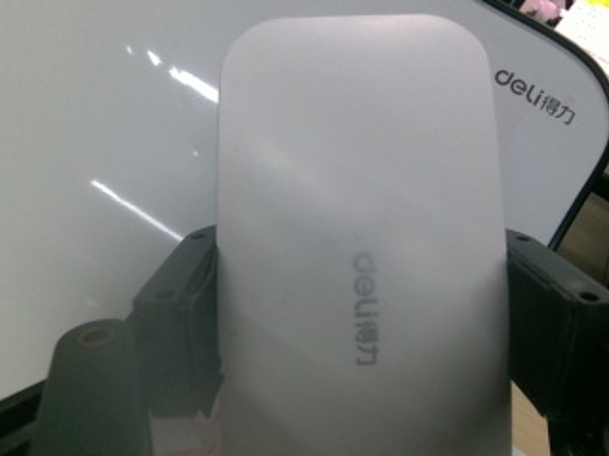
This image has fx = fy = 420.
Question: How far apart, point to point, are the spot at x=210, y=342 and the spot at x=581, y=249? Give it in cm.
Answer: 155.5 cm.

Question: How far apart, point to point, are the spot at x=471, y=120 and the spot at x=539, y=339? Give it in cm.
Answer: 4.5 cm.

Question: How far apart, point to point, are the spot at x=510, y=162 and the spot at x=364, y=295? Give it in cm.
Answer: 8.7 cm.

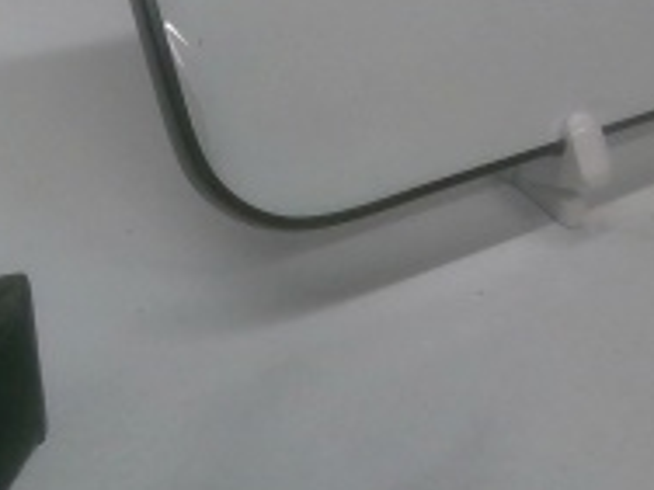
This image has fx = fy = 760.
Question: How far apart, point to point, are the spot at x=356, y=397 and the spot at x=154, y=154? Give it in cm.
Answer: 11.5 cm.

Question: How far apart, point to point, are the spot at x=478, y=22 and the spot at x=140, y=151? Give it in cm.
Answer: 11.7 cm.

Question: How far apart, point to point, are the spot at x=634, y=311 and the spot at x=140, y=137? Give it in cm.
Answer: 16.9 cm.

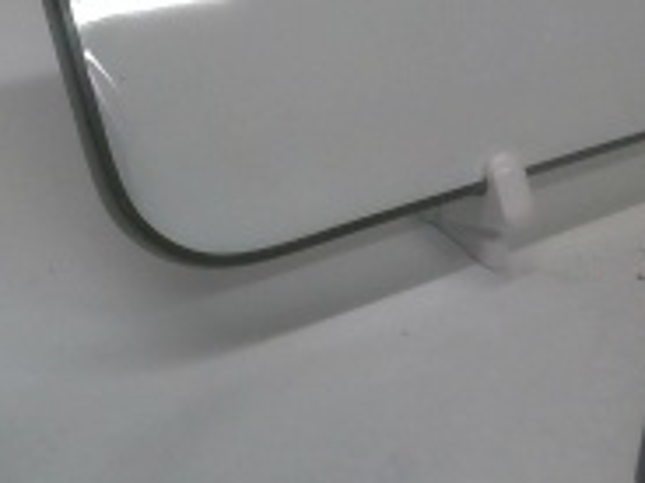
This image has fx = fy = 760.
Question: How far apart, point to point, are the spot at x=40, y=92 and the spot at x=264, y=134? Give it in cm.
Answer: 14.0 cm.

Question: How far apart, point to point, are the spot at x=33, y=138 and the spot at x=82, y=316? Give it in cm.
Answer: 9.3 cm.

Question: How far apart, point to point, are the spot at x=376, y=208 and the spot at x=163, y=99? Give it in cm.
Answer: 6.7 cm.

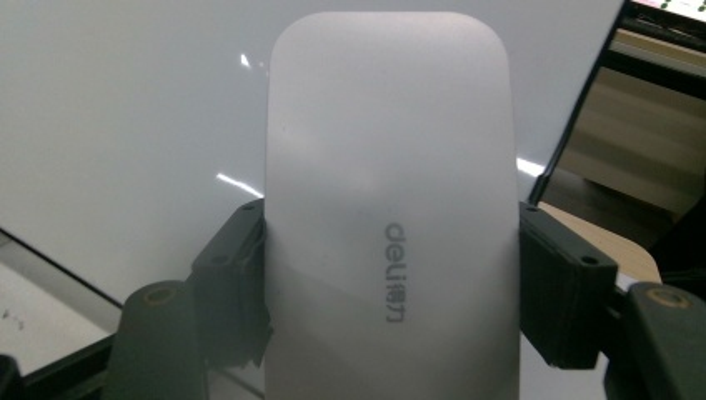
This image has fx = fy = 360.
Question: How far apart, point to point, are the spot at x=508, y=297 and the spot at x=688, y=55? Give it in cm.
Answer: 149.0 cm.

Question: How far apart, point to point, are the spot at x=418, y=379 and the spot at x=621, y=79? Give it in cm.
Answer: 145.4 cm.

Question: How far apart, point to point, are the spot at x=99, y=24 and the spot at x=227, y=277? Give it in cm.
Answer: 22.1 cm.

